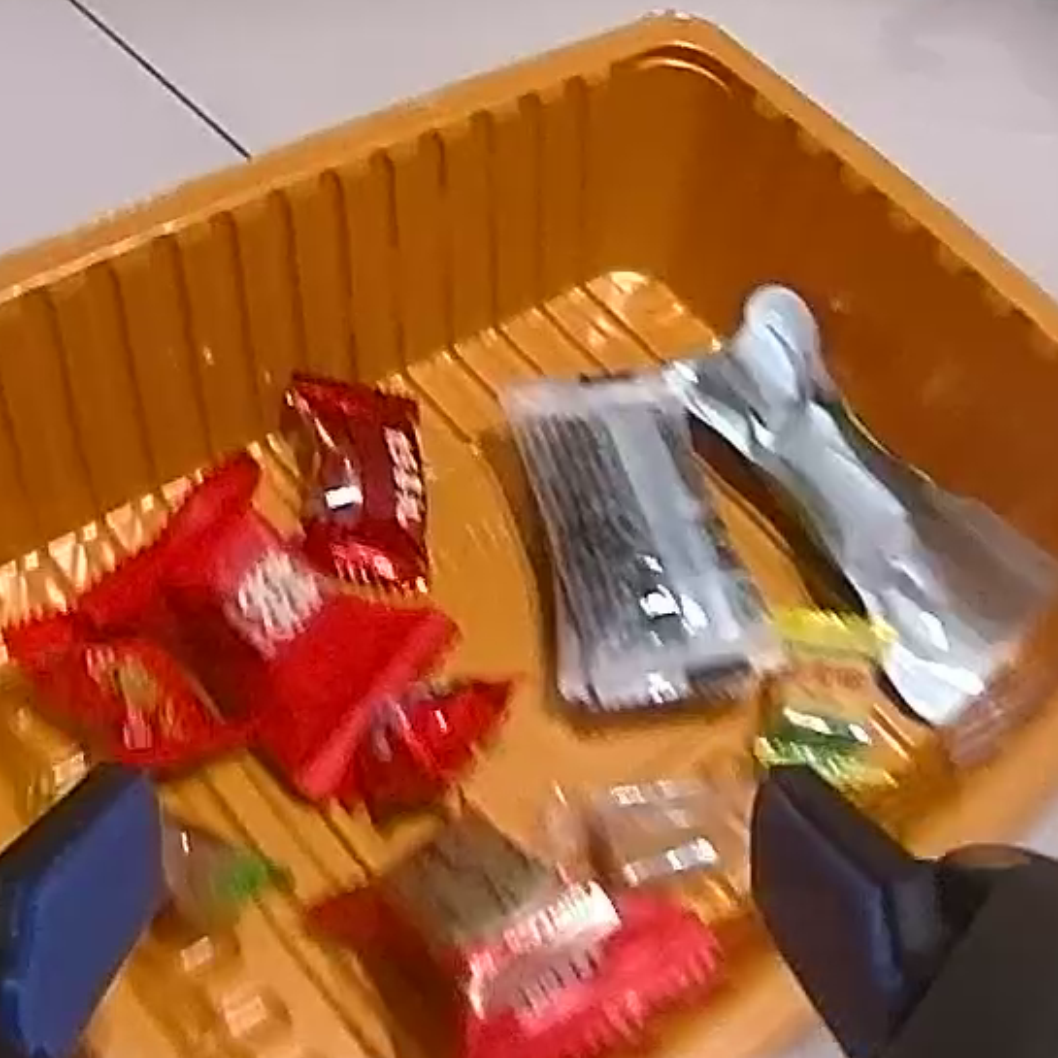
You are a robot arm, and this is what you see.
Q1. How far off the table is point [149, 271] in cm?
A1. 5.9

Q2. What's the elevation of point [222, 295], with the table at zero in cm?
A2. 4.7

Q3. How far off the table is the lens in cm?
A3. 28.0

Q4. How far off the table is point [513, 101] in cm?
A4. 6.5

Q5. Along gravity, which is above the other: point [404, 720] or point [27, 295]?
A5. point [27, 295]

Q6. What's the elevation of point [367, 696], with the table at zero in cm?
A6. 1.9

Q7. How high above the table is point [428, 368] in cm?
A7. 0.0

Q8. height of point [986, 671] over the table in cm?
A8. 1.6

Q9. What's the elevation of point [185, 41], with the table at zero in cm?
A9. 0.0

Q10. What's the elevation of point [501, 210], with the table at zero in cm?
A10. 3.8

